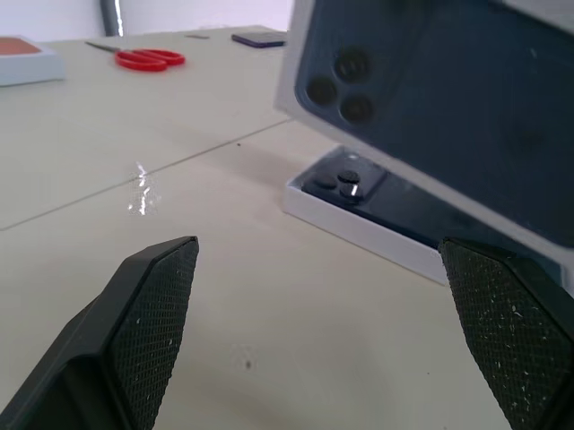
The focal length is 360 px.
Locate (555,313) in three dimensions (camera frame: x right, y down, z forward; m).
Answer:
(0.046, 0.017, 0.060)

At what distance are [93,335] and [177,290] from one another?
0.092 feet

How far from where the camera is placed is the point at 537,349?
62 mm

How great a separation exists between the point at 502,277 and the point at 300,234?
0.157m

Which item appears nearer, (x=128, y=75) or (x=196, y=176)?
(x=196, y=176)

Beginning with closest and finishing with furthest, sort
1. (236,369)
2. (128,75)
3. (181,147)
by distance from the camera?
(236,369), (181,147), (128,75)

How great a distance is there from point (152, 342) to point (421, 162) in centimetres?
11.3

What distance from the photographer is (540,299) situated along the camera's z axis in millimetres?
63

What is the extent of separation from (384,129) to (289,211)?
0.110 meters

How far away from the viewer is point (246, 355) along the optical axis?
0.136m

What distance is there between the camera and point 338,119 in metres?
0.148

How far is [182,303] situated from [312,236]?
143 millimetres

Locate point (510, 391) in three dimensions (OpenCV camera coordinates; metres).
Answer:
(0.044, 0.035, 0.069)

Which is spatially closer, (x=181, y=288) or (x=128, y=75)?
(x=181, y=288)

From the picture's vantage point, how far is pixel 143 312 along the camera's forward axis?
0.067 metres

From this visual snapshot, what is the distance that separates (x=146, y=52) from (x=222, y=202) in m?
0.345

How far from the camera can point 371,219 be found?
206 millimetres

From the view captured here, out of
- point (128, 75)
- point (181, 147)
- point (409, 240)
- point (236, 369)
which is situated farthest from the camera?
point (128, 75)

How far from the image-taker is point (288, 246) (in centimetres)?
21.4

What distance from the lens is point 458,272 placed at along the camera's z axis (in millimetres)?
91

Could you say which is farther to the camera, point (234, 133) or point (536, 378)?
point (234, 133)

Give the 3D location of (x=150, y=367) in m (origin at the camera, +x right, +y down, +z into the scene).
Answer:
(-0.027, 0.030, 0.069)

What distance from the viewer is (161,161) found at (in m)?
0.270
